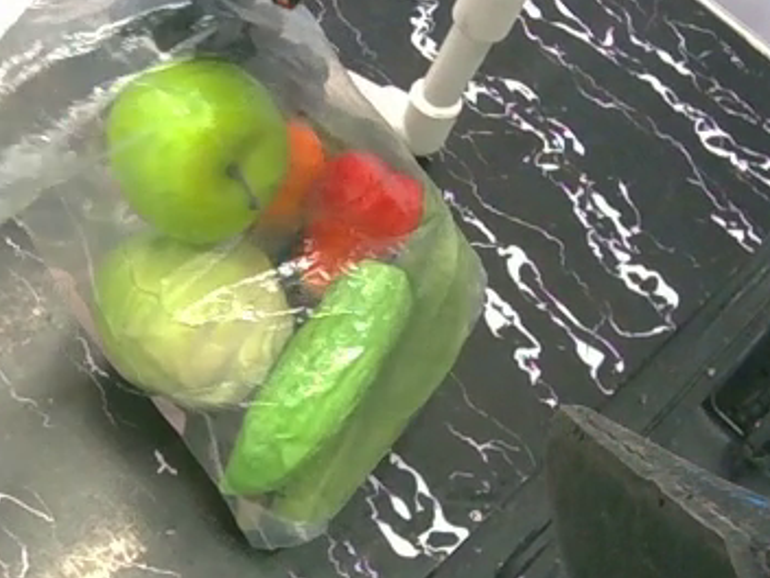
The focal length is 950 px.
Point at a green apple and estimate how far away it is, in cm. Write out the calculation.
Position in the image: (195, 149)
Edges: (160, 68), (242, 233)
Size in the image = sqrt((242 - 160)**2 + (233 - 68)**2) = 184 px
True size ~ 7.7 cm
Distance from the camera = focal length * true size / size in the image = 950 * 7.7 / 184 = 39.8 cm
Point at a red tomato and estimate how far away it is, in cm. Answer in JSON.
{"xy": [362, 198], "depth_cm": 43.3}
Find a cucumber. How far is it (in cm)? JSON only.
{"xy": [322, 373], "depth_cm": 41.5}
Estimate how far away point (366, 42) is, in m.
0.674
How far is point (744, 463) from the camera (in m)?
0.562
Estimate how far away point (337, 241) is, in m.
0.430
